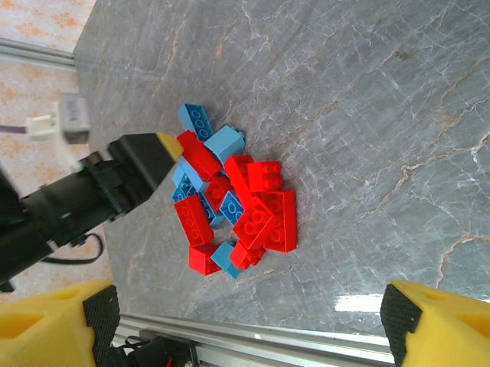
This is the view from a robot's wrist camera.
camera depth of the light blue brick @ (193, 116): 41 cm
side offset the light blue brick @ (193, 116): 8 cm to the left
